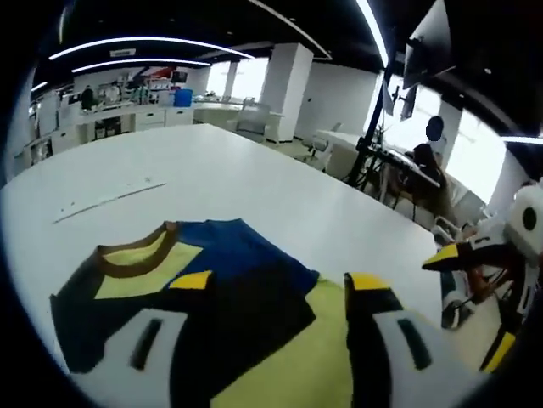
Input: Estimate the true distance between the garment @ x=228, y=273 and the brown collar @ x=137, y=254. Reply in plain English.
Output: The distance from the garment @ x=228, y=273 to the brown collar @ x=137, y=254 is 0.13 metres.
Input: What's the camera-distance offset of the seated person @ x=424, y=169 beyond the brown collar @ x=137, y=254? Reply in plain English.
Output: The extra depth of the seated person @ x=424, y=169 over the brown collar @ x=137, y=254 is 0.29 metres.
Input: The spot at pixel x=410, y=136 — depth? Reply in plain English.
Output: In camera coordinates, the spot at pixel x=410, y=136 has a depth of 3.15 metres.
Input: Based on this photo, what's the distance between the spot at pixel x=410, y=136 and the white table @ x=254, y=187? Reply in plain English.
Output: The direct distance between the spot at pixel x=410, y=136 and the white table @ x=254, y=187 works out to 4.41 metres.
